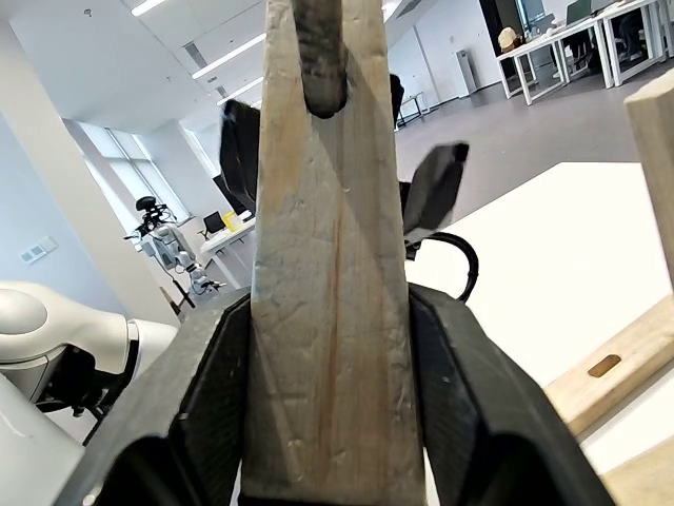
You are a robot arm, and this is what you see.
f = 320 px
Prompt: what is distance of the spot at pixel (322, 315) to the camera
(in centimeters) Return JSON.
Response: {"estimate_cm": 7.9}

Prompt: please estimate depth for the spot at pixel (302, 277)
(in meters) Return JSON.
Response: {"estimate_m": 0.081}

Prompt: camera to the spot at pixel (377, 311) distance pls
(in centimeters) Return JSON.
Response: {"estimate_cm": 7.9}

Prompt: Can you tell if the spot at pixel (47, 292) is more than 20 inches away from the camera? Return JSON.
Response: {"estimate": false}

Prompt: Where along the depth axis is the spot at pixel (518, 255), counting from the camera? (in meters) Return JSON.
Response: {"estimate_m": 0.509}

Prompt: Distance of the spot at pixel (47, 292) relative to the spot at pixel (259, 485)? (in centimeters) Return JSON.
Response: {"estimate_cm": 26.3}

